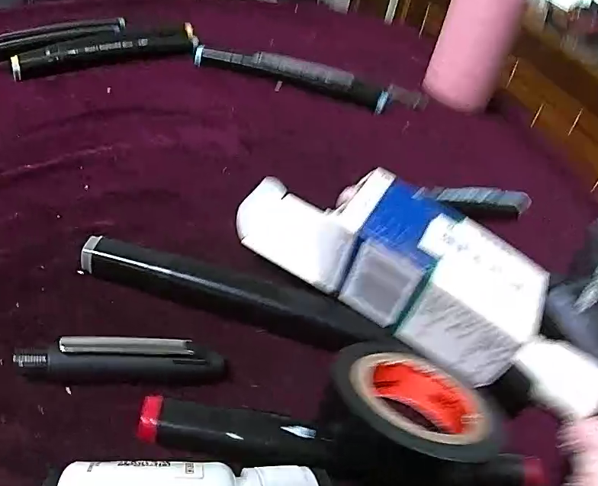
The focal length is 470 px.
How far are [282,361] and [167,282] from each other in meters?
0.050

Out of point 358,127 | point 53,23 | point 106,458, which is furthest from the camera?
point 53,23

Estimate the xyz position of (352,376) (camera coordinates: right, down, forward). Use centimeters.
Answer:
(1.7, 3.9, 13.5)

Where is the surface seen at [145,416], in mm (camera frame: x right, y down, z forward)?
(-43, 49, 121)

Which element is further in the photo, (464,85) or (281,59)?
(464,85)

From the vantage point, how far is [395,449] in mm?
113

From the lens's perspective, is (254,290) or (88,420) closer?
(88,420)

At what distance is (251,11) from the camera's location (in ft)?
1.585

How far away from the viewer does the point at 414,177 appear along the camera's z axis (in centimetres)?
28.6

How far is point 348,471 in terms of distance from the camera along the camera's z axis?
0.399ft

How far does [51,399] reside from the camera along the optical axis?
12.4cm

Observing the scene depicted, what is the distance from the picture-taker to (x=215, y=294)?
0.164 m

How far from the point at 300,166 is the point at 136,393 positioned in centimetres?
16.1

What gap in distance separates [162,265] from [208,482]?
9.4cm

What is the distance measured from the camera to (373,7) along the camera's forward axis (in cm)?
146.6

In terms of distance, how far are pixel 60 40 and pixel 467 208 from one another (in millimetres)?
324

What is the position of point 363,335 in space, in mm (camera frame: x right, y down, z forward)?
(24, 32, 165)

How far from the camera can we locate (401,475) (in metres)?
0.115

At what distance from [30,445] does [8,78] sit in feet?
0.919

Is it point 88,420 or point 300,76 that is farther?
point 300,76

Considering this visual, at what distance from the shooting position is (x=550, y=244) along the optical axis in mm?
288

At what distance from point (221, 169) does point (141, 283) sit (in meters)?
0.091

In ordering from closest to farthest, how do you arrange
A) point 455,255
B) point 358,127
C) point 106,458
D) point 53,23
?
point 106,458, point 455,255, point 358,127, point 53,23
